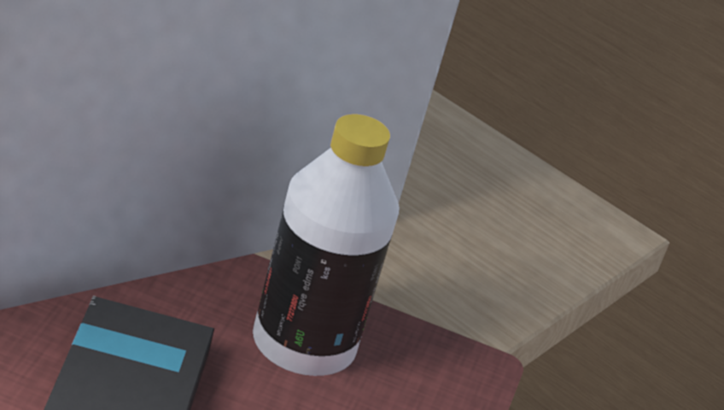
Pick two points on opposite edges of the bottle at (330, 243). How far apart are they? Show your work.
Real span ~ 6.1 cm
Endpoints: (277, 230), (384, 258)
Span in the image = sqrt((384 - 277)**2 + (258 - 230)**2) = 111 px
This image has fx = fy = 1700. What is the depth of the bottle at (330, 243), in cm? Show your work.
Depth = focal length * real span / span in the image = 1700 * 6.1 / 111 = 93.4 cm
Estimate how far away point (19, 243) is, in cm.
93.1
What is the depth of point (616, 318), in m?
2.292
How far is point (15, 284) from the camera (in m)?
0.949
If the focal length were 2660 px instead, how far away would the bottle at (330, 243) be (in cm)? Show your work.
Depth = focal length * real span / span in the image = 2660 * 6.1 / 111 = 146.2 cm
